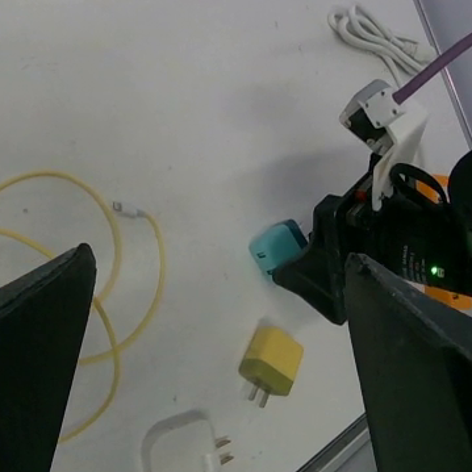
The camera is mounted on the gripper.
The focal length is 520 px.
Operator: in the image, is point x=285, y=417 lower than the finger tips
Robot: yes
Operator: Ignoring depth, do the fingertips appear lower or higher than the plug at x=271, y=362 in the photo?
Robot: higher
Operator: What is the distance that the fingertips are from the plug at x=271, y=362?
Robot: 296 millimeters
